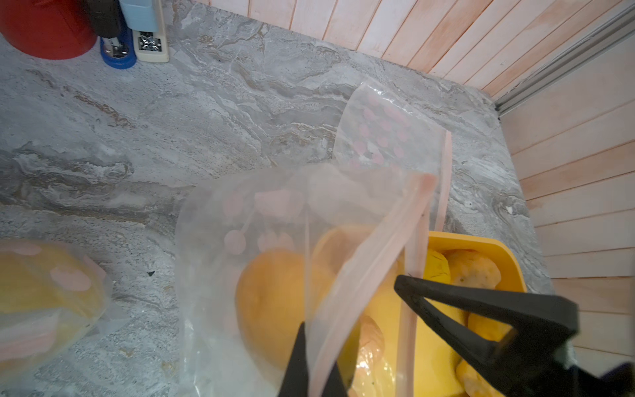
Operator: Guess how far point (x=199, y=50) is from the lens.
Robot: Around 33.7cm.
Operator: Point (x=450, y=266) and point (x=63, y=321): which of them is farther from the lens?
Robot: Point (x=450, y=266).
Operator: How far is point (x=176, y=118) from where the picture was taken?
Robot: Around 29.8cm.
Operator: Distance between point (x=395, y=126) and point (x=88, y=99) please
Robot: Around 46.1cm.
Operator: Out of point (x=156, y=42) and point (x=395, y=126), which one is the farther away?
Robot: Point (x=395, y=126).
Operator: Could you estimate how far point (x=88, y=99) is from the camera?
Robot: Around 26.9cm.
